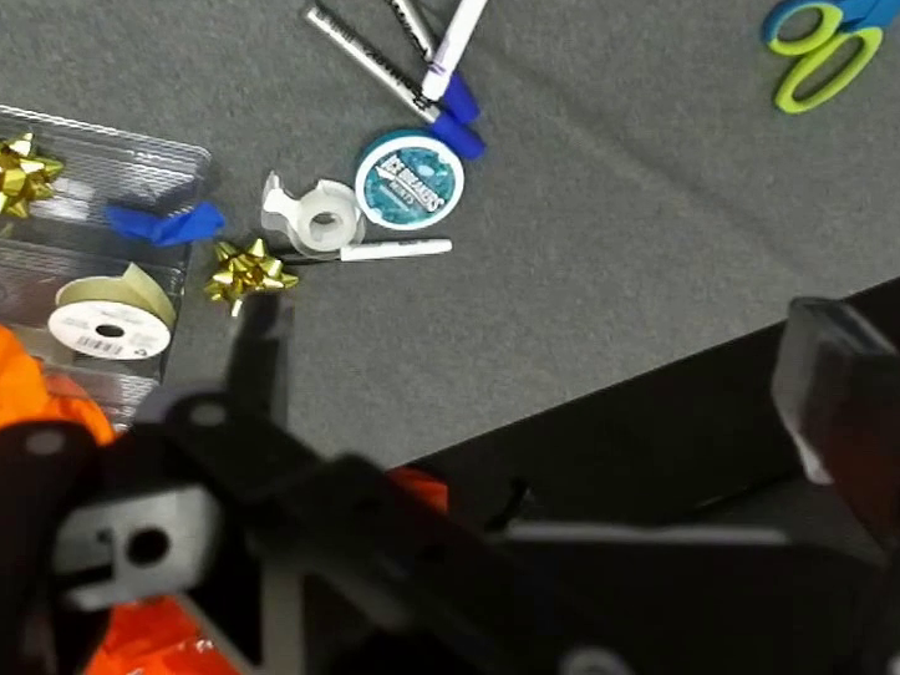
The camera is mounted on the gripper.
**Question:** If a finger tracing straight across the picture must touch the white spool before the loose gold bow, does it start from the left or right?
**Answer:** left

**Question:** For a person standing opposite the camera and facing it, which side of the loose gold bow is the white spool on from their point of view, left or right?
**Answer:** right

